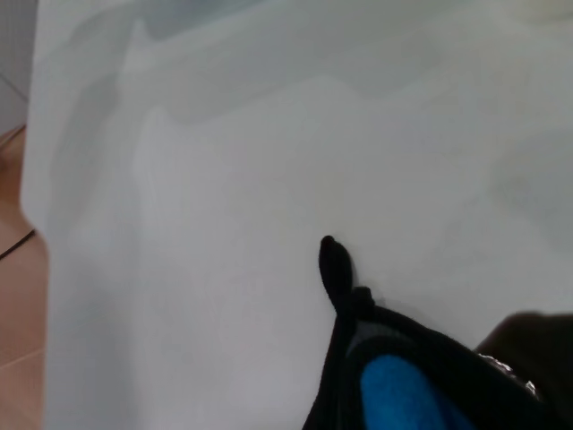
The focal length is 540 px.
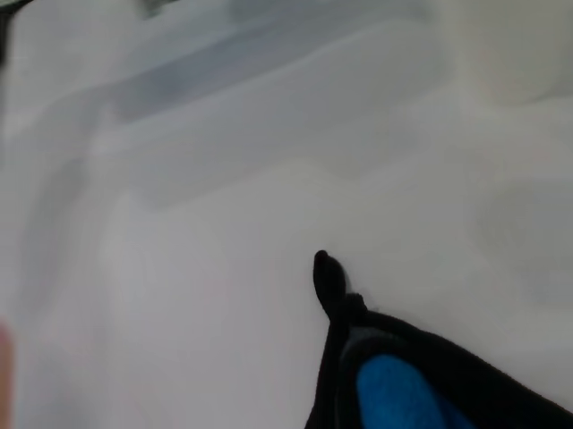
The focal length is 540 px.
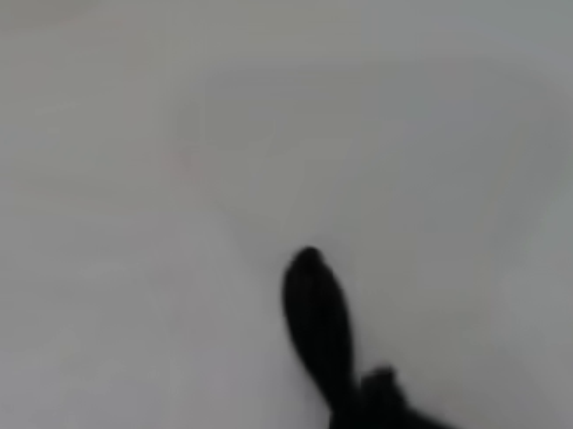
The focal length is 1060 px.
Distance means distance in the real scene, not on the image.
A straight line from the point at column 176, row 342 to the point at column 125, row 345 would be 11 mm long.
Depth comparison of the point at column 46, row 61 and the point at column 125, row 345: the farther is the point at column 46, row 61.
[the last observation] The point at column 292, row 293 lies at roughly 243 mm from the camera.
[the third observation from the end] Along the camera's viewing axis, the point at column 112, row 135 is 352 mm out.
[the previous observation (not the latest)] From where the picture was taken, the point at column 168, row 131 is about 343 mm away.
